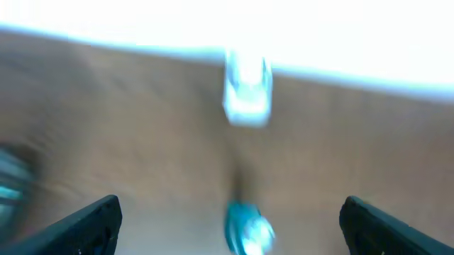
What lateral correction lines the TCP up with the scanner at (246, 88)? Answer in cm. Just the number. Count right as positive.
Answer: 3.7
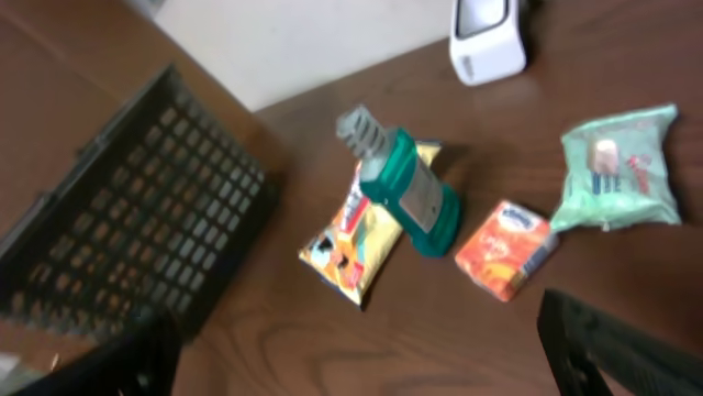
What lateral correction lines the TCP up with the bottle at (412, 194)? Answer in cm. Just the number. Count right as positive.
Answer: 5.6
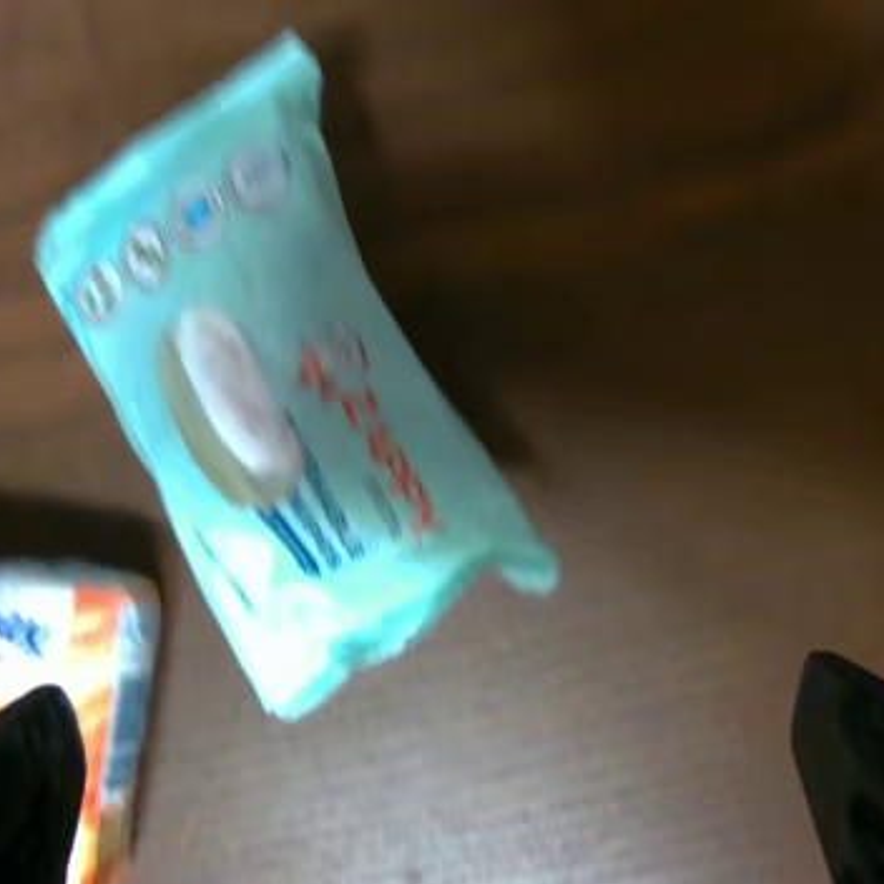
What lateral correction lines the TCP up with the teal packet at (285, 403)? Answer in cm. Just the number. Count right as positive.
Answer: -2.5
